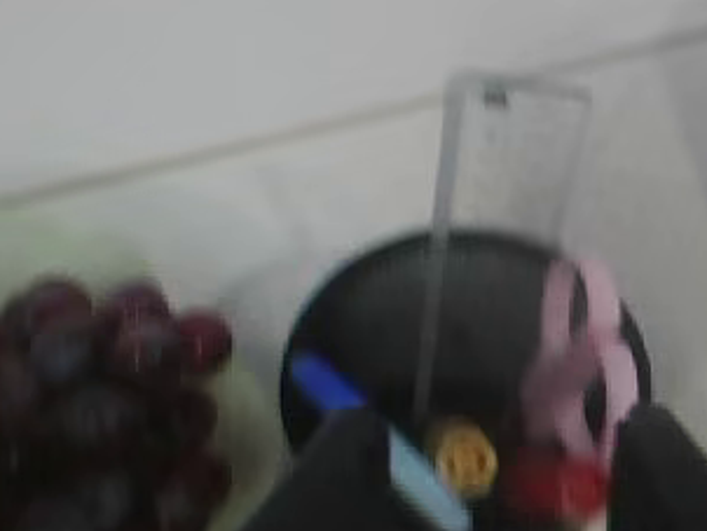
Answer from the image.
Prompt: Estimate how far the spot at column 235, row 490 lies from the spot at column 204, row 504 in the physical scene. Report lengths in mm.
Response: 13 millimetres

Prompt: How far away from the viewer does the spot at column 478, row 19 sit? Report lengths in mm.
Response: 439 millimetres

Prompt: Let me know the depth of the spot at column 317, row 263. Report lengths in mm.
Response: 386 millimetres

